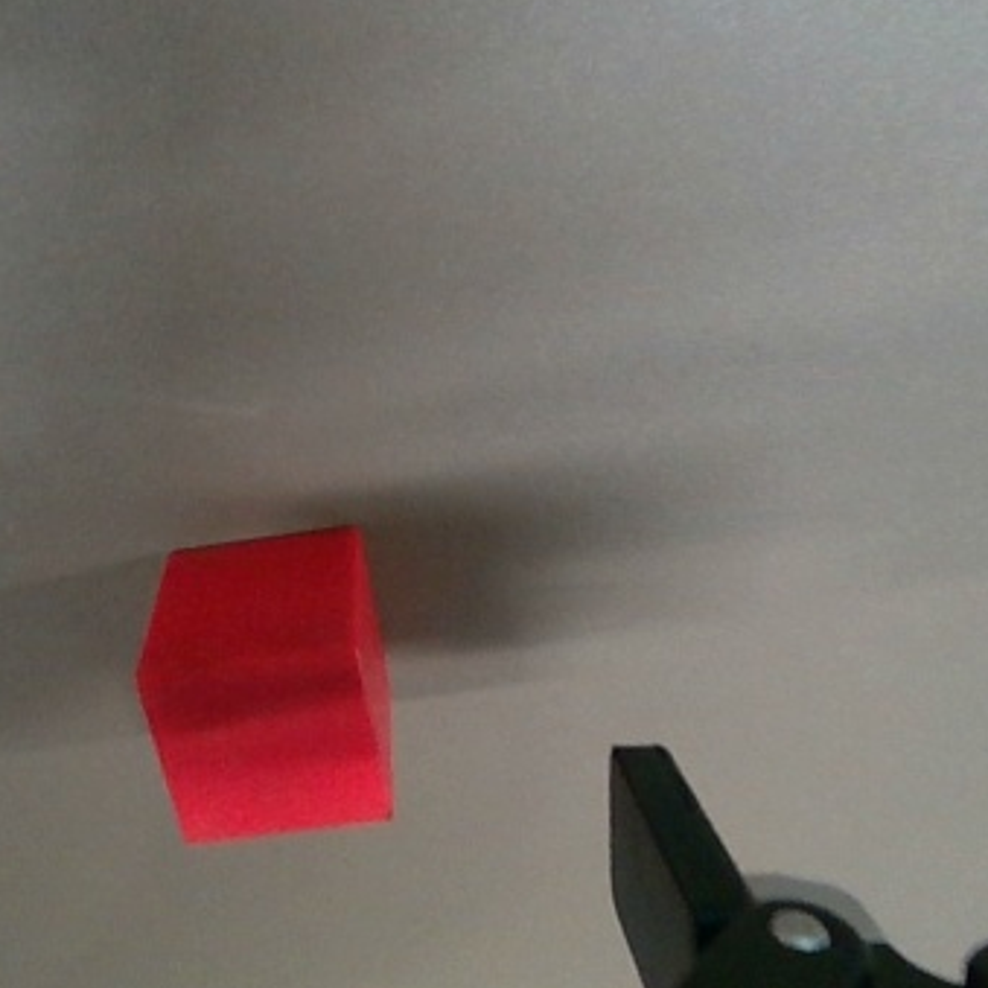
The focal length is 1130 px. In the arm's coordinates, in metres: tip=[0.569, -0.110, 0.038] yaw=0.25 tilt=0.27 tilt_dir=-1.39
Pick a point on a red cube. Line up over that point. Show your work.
Red cube: pixel (266, 698)
Spot straight below the gripper: (284, 716)
Error right in the picture ≈ -0.002 m
Error up in the picture ≈ 0.004 m
Picture right, in the arm's axes = (cos(yaw), sin(yaw)) = (cos(0.25), sin(0.25)) = (0.969, 0.247)
Picture up, in the arm's axes = (-sin(yaw), cos(yaw)) = (-0.247, 0.969)
Move = error right · picture right + error up · picture up = -0.002 · (0.969, 0.247) + 0.004 · (-0.247, 0.969) = (-0.003, 0.003) m
Goal = tip + move = (0.569, -0.110) + (-0.003, 0.003) = (0.566, -0.107) m
Length of the move = √((-0.003)² + 0.003²) = 0.004 m
Already lined up (within 0.02 m)? 0.004 < 0.02, so yes
